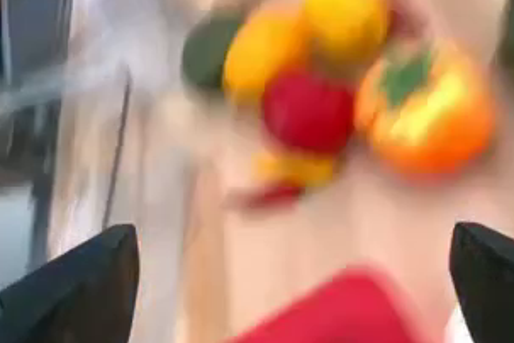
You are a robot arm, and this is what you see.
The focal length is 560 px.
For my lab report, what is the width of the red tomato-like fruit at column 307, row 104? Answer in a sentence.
The real-world width of the red tomato-like fruit at column 307, row 104 is close to 59 millimetres.
